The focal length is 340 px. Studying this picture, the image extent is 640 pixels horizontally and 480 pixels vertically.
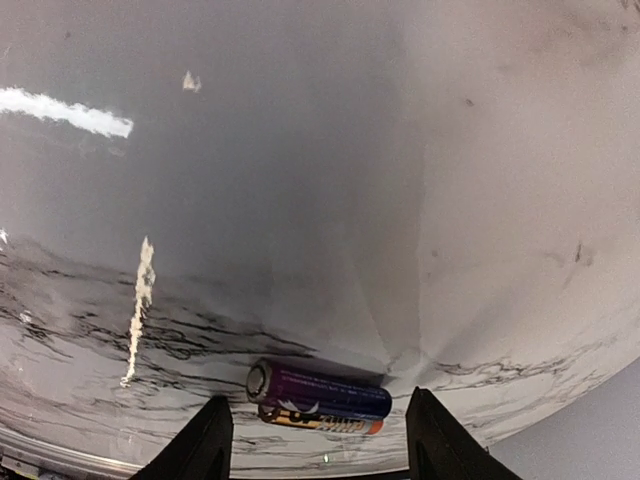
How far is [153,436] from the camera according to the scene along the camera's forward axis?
0.123m

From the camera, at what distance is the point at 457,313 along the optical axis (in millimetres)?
70

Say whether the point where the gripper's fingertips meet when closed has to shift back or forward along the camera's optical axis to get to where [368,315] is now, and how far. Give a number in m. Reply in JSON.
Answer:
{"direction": "back", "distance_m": 0.028}

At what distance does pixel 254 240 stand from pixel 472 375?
3.70 inches

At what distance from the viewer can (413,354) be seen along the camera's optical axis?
82 mm

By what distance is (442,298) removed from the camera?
65 millimetres

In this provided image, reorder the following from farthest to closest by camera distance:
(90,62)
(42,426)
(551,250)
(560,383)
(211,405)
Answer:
1. (560,383)
2. (42,426)
3. (211,405)
4. (551,250)
5. (90,62)

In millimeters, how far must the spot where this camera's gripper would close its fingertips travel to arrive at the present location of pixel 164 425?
63

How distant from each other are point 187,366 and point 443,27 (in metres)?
0.082

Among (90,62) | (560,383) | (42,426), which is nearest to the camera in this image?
(90,62)

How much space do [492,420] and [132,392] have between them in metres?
0.200

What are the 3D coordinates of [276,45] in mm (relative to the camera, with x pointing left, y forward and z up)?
(4, 31, 19)

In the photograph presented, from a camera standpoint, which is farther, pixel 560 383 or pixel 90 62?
pixel 560 383

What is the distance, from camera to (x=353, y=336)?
0.071m

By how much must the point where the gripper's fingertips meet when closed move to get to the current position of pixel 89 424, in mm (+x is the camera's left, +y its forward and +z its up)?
(99, 19, -30)

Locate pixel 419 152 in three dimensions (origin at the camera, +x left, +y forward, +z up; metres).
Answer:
(-0.014, 0.041, 0.011)

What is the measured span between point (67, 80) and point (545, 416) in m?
0.365

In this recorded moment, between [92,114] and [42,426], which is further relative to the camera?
[42,426]

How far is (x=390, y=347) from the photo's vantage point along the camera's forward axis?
77 millimetres

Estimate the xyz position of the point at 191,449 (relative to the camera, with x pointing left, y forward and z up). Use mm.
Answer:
(27, 63, -47)

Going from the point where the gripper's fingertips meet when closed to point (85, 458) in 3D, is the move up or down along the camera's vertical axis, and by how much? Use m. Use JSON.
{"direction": "down", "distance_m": 0.113}

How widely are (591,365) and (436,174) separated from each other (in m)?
0.190

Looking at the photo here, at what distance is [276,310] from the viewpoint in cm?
6.1

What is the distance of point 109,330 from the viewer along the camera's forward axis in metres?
0.062

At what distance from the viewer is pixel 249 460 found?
0.539 ft

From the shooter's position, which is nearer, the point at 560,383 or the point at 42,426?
the point at 42,426

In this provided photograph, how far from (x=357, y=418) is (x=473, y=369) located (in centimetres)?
4.2
